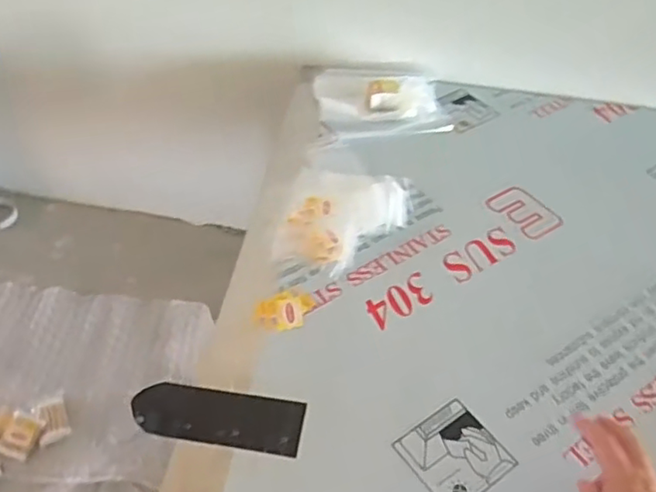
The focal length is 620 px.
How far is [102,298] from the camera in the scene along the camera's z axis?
1.25 m

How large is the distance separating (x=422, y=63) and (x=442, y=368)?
0.93 metres

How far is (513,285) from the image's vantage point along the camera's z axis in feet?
2.56

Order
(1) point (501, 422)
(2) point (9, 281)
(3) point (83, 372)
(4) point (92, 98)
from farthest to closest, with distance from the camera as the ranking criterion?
(4) point (92, 98) > (2) point (9, 281) > (3) point (83, 372) > (1) point (501, 422)

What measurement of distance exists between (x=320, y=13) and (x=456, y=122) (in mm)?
621

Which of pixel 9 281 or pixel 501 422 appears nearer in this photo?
pixel 501 422

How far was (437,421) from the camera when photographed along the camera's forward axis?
0.65 meters

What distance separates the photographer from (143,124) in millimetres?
1475

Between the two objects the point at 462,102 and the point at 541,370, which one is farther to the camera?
the point at 462,102

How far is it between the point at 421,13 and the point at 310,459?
1.08 meters

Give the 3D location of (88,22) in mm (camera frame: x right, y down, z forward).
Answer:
(-527, -491, 1357)

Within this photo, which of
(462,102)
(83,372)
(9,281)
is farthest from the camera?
(9,281)

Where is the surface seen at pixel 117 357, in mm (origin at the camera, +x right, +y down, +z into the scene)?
(-401, 212, 1176)

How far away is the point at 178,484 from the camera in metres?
0.59

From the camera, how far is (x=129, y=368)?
1.16 meters

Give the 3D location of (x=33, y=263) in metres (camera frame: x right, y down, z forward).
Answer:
(-0.625, 0.037, 1.313)

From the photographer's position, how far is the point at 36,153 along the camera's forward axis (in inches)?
54.45

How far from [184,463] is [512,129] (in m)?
0.70

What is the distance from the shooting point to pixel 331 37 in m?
1.46

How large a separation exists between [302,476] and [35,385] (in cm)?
72.0

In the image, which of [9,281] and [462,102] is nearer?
[462,102]

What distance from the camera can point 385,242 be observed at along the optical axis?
807mm

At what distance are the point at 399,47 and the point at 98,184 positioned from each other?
782 mm
